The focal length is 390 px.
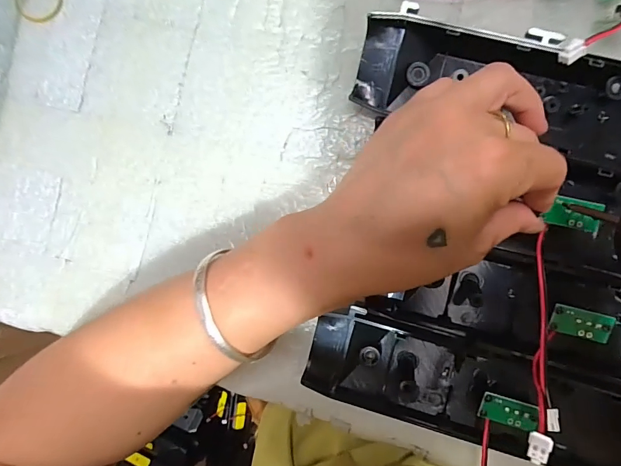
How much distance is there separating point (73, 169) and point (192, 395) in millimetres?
171

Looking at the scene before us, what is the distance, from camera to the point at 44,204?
0.898ft

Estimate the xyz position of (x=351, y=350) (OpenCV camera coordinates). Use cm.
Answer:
(2.4, 6.8, 22.6)

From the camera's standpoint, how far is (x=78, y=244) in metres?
0.269

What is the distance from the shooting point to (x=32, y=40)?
0.273 m

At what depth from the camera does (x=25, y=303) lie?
0.900 ft

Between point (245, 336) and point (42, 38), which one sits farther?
point (42, 38)

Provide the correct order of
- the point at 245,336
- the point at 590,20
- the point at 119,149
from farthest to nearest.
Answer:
1. the point at 119,149
2. the point at 590,20
3. the point at 245,336

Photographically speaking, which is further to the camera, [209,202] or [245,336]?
[209,202]

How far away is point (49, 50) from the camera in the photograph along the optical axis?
0.271 metres

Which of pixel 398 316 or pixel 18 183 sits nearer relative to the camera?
pixel 398 316

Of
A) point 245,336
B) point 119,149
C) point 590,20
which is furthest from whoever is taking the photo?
point 119,149

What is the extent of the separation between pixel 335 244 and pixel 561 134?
0.155 meters

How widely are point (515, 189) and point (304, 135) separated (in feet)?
0.449

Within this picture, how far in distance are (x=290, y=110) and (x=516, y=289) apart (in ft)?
0.562

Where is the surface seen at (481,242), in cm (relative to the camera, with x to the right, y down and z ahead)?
(7.5, 0.4, 16.6)

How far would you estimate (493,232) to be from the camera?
172mm

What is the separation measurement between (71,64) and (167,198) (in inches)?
4.17

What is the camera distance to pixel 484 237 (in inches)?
6.53

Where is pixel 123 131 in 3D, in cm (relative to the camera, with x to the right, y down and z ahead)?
(-11.7, -6.4, 26.1)

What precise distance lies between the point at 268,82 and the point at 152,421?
0.197m

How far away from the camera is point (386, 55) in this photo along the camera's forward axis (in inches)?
8.71

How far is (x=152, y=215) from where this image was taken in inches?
10.33
